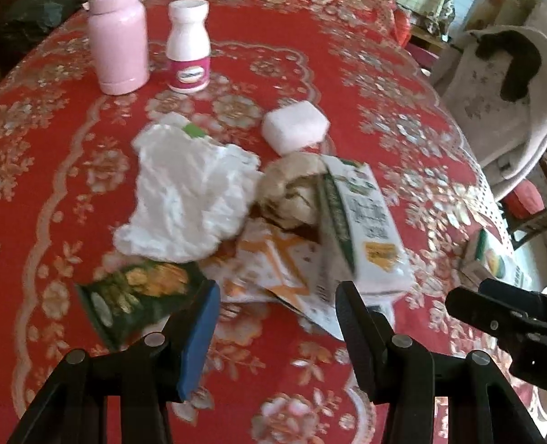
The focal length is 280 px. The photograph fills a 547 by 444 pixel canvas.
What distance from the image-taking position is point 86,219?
0.640 ft

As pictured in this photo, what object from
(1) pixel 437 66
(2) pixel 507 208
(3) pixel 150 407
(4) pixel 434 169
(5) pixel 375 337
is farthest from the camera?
(2) pixel 507 208

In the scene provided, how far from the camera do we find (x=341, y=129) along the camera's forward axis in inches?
11.84

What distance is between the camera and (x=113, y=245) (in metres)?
0.190

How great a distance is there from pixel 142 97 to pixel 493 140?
87.0 centimetres

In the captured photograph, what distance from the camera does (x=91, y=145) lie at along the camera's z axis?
23.2 centimetres

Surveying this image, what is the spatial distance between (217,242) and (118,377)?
0.126 metres

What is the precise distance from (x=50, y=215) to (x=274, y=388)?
23.0 centimetres

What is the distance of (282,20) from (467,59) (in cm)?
72.5

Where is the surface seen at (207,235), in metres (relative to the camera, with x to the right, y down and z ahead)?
(-0.044, 0.009, 0.184)

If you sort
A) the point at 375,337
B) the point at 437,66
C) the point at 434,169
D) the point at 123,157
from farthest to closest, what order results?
the point at 437,66, the point at 434,169, the point at 123,157, the point at 375,337

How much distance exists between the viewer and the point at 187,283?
0.558 ft

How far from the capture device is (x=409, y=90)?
40.0 cm

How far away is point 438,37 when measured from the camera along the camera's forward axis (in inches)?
81.44

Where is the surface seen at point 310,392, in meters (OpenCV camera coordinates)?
(0.025, 0.116, 0.164)

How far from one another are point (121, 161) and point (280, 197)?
15.5 cm

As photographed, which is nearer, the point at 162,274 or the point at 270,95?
the point at 162,274

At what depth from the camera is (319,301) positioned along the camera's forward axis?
0.551 feet

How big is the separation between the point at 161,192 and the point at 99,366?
14.6cm

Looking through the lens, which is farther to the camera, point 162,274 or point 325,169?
point 325,169

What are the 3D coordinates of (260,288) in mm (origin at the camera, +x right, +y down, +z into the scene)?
(-7, 35, 144)

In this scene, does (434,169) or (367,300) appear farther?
(434,169)

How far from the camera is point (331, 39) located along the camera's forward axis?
447 millimetres
